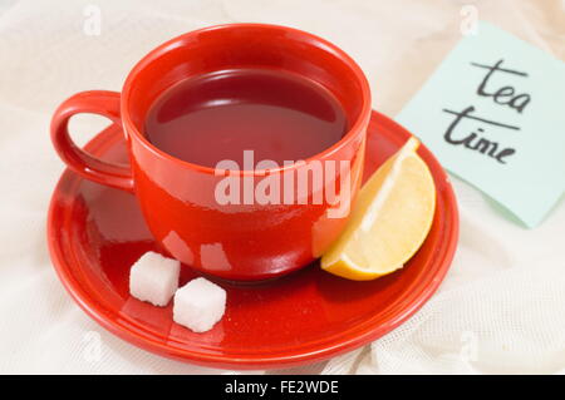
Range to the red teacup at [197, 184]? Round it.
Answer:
39 centimetres.
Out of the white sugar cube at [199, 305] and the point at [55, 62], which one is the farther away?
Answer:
The point at [55, 62].
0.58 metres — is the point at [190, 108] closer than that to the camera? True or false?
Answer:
True.
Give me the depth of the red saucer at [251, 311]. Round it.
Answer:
42 centimetres.
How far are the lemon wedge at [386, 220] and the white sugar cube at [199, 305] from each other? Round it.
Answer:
8 centimetres.
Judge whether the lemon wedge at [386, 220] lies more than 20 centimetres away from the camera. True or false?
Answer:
True.
